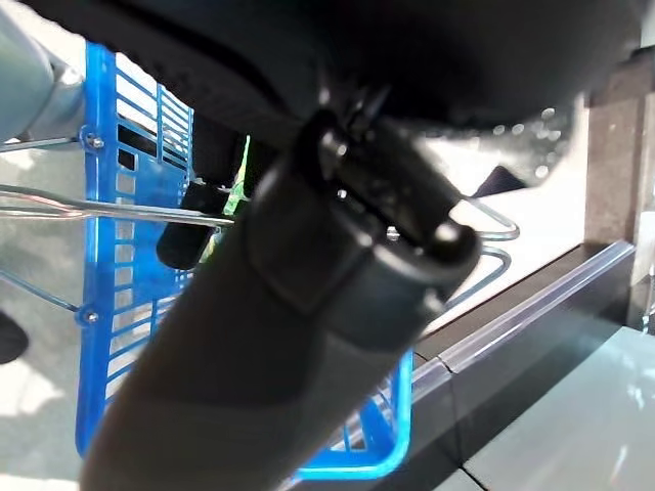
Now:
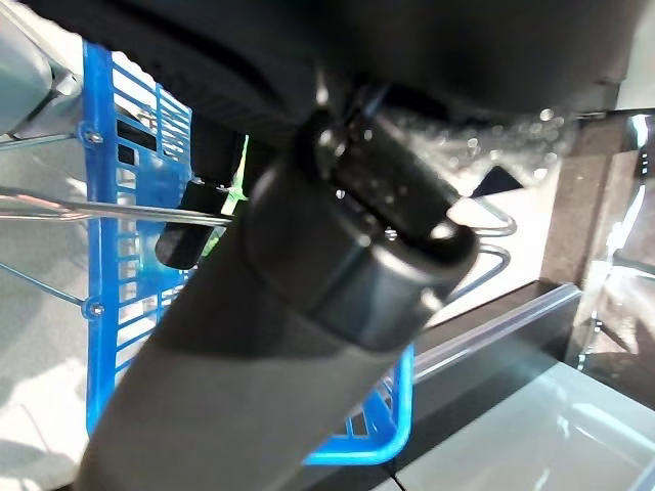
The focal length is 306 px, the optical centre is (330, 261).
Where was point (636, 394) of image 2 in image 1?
out of view
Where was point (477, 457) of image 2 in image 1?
[546, 439]
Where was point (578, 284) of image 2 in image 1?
[630, 240]
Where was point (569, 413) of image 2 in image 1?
[640, 381]
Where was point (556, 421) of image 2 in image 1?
[627, 392]
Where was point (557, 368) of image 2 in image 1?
[621, 334]
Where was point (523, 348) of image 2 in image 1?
[579, 317]
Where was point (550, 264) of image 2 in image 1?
[594, 223]
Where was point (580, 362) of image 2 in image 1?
[645, 324]
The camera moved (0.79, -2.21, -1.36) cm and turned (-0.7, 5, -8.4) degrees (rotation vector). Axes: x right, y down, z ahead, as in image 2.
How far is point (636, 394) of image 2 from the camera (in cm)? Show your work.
In image 1: out of view, so can't triangulate
Estimated depth ≈ 105.1 cm
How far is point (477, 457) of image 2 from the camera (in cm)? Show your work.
In image 1: (546, 439)
Lens distortion: small
Corrected for the turn = (546, 439) rotated by (0.7, -5, 8.4) degrees = (481, 451)
Disparity in y = 451 − 457 = -6 px, too small to triangulate
Estimated depth ≈ 83.8 cm
